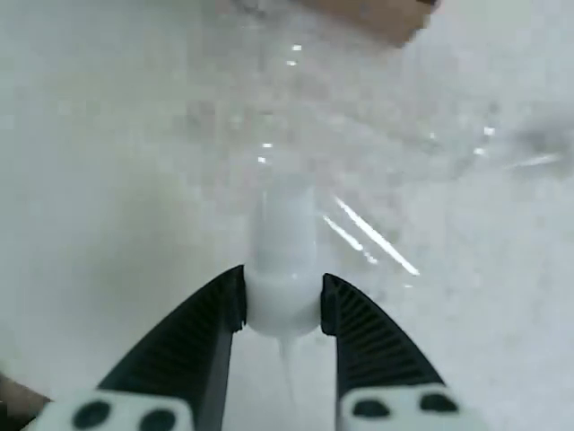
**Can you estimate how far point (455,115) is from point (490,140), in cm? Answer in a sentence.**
The estimated distance from point (455,115) to point (490,140) is 2.1 cm.

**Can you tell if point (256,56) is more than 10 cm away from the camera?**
Yes.

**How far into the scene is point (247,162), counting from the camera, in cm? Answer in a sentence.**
Point (247,162) lies at roughly 19.8 cm from the camera.

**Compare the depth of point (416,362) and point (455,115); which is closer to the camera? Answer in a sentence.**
From the camera's viewpoint, the closer of point (416,362) and point (455,115) is point (416,362).

